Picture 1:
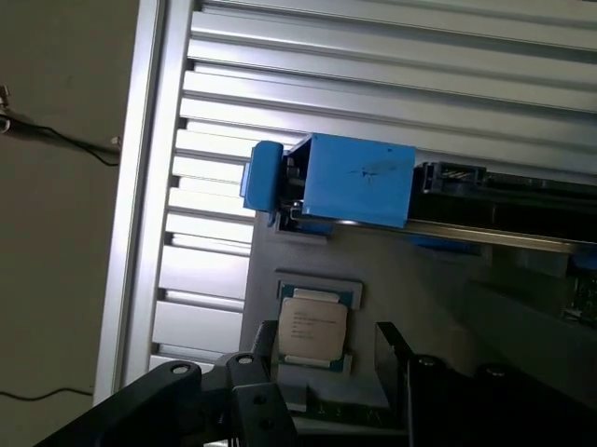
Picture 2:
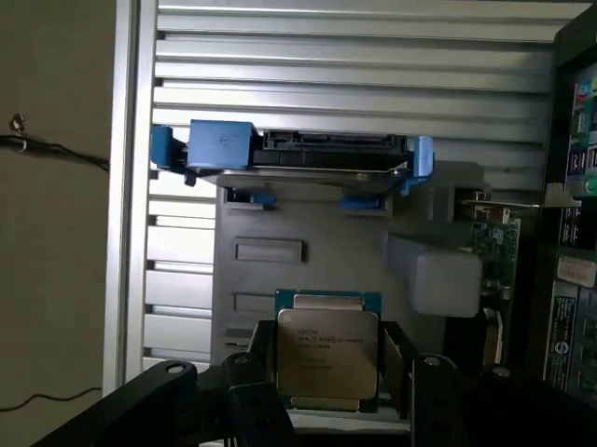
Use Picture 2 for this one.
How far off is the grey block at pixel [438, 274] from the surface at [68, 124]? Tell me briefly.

Approximately 1341 millimeters.

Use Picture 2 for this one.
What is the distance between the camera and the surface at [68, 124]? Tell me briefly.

1174 millimeters.

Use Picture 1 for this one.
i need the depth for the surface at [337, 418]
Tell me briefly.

The surface at [337, 418] sits about 229 millimeters away.

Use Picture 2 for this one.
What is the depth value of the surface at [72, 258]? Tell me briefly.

Looks like 1190 millimeters.

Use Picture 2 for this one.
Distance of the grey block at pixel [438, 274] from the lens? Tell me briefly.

Somewhere near 162 millimeters.

